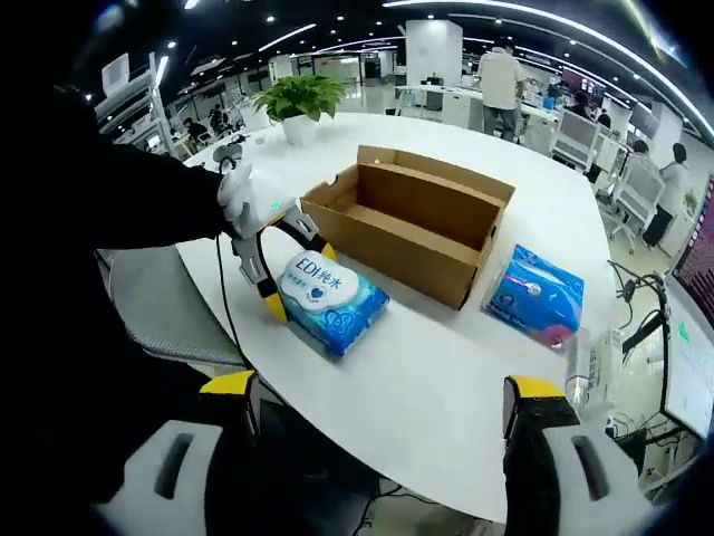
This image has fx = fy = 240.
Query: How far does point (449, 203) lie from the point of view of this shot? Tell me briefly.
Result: Close to 376 millimetres.
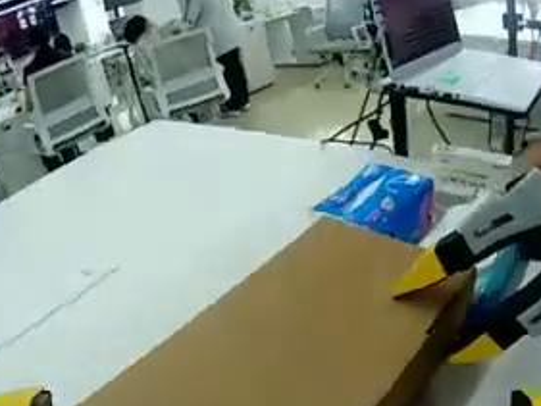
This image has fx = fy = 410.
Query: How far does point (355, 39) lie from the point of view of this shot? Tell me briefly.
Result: Close to 3791 millimetres.
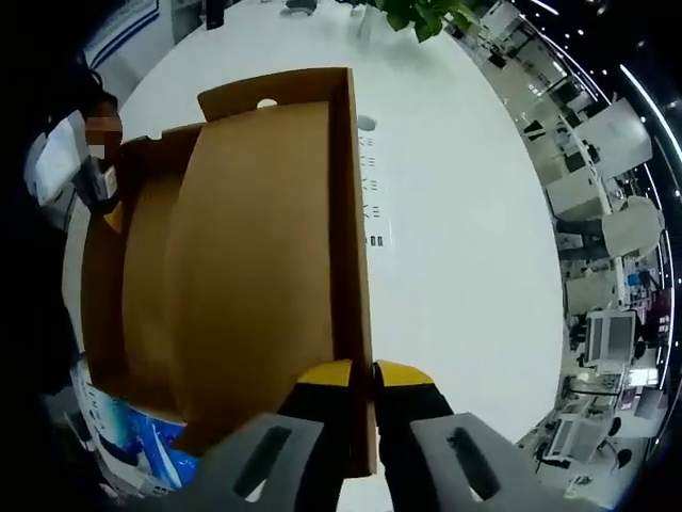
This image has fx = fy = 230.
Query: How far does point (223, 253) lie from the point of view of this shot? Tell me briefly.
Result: Close to 142 millimetres.
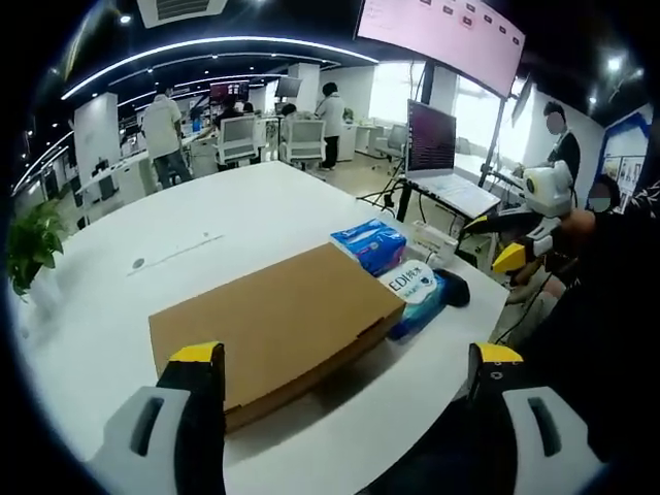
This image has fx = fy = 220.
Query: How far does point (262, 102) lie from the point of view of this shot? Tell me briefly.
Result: Close to 4821 millimetres.
